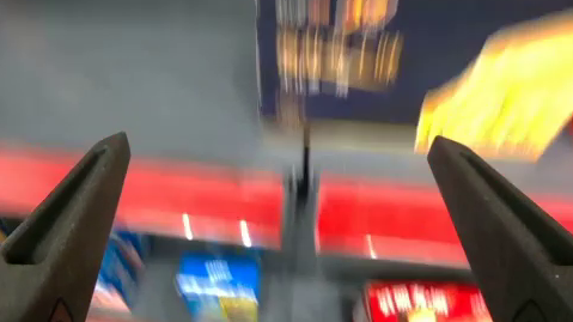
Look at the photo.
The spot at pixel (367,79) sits 20 centimeters from the camera.
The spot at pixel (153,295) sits 57 centimeters from the camera.
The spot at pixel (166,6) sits 33 centimeters from the camera.
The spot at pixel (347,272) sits 60 centimeters from the camera.
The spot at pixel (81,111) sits 25 centimeters from the camera.
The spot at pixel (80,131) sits 24 centimeters from the camera.
